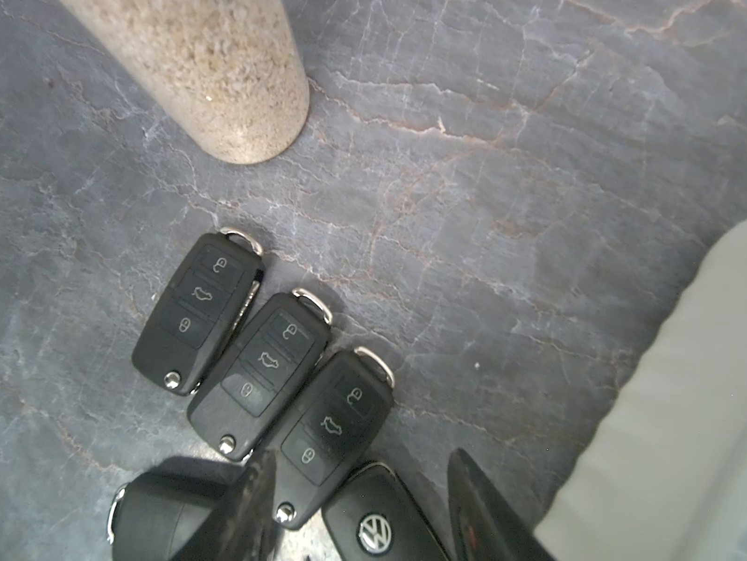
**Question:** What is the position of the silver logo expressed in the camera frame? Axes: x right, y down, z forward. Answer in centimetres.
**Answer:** (0.6, 8.8, 11.6)

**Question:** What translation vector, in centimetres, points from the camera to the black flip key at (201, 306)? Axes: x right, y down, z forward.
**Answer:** (-6.7, 1.1, 13.1)

